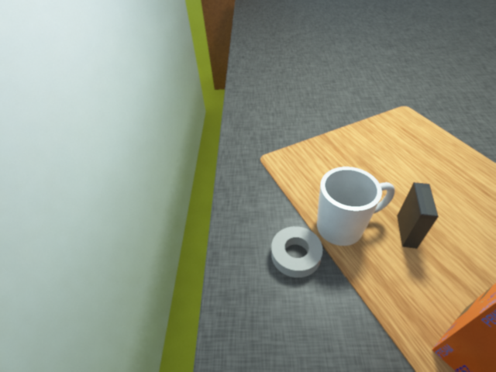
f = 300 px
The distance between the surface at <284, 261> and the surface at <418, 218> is 0.169 metres.
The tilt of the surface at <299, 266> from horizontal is 2 deg.
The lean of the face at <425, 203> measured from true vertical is 90 deg.
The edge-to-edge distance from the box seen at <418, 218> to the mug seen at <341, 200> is 0.018 metres.
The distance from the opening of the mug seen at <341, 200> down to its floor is 0.080 metres.
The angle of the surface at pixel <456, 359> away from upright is 0 deg.
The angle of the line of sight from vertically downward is 43 deg.
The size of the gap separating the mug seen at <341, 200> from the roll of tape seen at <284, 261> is 0.012 metres.
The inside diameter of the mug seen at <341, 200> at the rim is 0.063 metres.
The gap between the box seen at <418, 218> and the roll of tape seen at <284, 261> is 0.109 metres.
